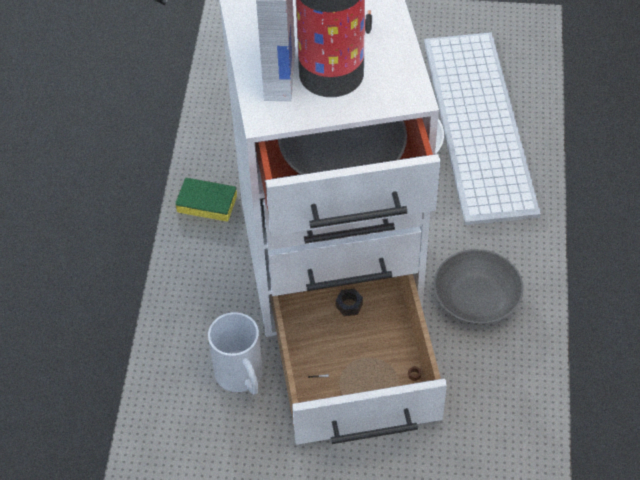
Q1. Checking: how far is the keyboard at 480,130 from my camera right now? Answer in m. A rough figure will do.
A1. approximately 2.3 metres

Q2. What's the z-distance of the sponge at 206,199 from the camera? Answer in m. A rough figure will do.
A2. approximately 2.2 metres

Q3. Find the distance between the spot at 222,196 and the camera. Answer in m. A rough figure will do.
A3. approximately 2.2 metres

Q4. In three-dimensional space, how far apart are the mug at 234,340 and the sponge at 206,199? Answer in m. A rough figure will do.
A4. approximately 0.3 metres

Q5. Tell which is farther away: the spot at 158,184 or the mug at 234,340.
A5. the spot at 158,184

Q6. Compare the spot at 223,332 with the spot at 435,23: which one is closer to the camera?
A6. the spot at 223,332

